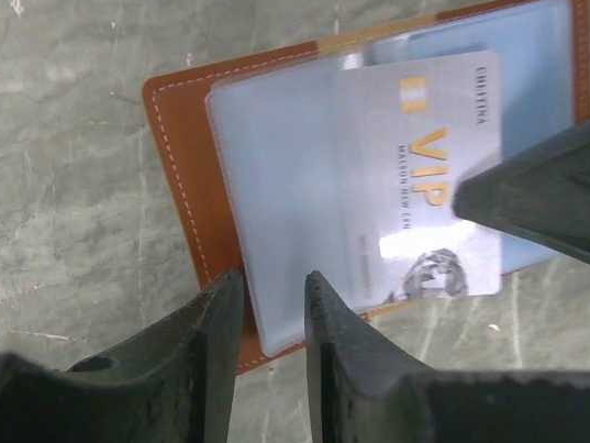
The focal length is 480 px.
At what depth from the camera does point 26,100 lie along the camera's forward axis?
13.2 cm

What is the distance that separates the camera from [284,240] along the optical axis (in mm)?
163

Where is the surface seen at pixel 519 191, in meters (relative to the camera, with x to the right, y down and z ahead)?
(0.072, -0.009, 0.152)

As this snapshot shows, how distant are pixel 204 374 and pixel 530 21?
0.514 ft

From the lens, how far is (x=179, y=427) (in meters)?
0.071

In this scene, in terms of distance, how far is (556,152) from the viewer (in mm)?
142

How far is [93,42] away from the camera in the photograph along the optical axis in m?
0.134

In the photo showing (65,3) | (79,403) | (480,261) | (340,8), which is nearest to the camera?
(79,403)

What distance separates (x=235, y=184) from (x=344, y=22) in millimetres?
64

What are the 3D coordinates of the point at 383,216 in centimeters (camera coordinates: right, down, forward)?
(3.1, -0.2, 16.7)

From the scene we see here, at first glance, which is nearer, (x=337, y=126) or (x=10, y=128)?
(x=10, y=128)

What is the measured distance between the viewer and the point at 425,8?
0.538ft

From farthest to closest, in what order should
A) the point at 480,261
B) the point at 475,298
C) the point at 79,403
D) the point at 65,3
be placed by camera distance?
the point at 475,298
the point at 480,261
the point at 65,3
the point at 79,403

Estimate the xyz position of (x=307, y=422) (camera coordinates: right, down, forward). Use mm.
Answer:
(5, 81, 190)

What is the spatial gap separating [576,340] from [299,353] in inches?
5.69

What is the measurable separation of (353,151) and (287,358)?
8.1cm

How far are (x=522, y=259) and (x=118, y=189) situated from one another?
0.494 feet

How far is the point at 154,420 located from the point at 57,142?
106 mm

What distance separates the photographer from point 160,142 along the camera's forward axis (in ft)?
0.480

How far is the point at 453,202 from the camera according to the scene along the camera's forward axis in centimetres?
16.8

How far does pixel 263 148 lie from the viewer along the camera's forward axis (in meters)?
0.154

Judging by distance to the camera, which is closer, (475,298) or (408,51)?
(408,51)

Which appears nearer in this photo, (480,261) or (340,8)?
(340,8)
